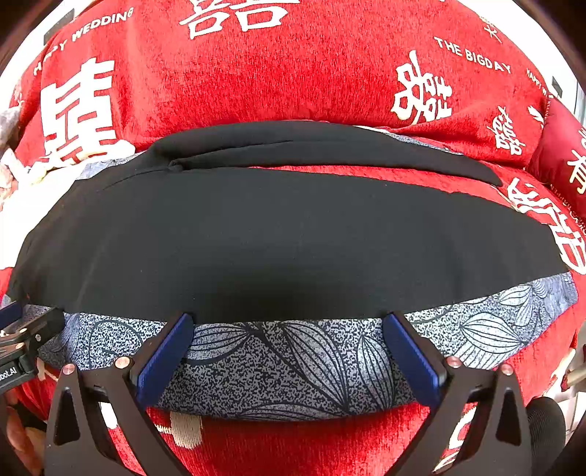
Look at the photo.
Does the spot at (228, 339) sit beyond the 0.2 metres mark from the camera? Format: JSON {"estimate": false}
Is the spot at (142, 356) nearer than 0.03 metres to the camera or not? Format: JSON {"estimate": false}
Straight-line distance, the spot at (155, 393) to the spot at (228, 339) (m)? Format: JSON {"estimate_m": 0.047}
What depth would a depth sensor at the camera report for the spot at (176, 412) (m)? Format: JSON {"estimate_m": 0.085}
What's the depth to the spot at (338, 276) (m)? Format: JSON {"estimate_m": 0.125}
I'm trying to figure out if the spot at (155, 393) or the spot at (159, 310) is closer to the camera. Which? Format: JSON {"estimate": "spot at (155, 393)"}
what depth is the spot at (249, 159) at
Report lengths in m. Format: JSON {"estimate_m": 0.214}
